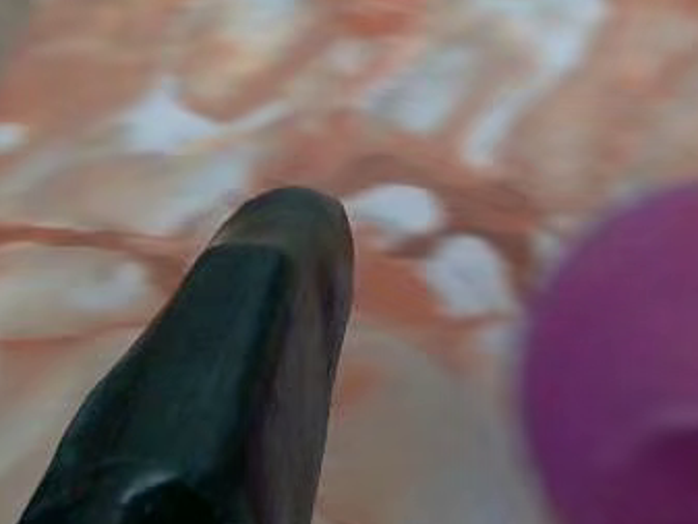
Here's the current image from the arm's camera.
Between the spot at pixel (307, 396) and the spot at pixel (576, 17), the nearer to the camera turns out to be the spot at pixel (307, 396).
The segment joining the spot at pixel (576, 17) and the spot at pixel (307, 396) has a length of 0.26 meters.
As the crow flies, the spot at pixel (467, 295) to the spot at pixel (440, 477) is 0.05 meters.
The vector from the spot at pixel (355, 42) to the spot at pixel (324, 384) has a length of 0.25 meters.
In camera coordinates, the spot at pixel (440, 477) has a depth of 0.22 meters.
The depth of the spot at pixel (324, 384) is 0.09 meters.
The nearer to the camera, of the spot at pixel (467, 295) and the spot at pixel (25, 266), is the spot at pixel (467, 295).
